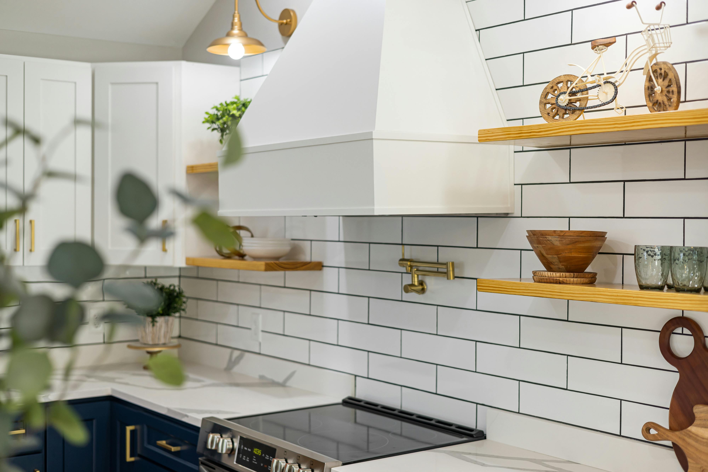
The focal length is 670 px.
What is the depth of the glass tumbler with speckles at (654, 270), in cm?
152.1
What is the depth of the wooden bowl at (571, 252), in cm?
168.8
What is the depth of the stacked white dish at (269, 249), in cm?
276.8
